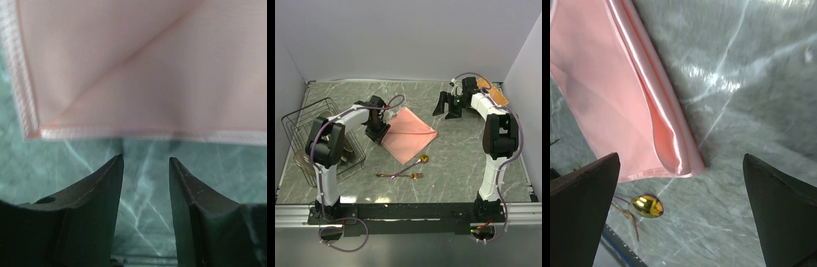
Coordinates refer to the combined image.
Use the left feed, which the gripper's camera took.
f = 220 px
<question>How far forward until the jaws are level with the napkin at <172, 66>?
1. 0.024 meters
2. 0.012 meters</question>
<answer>1</answer>
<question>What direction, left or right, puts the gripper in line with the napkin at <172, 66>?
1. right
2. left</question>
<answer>1</answer>
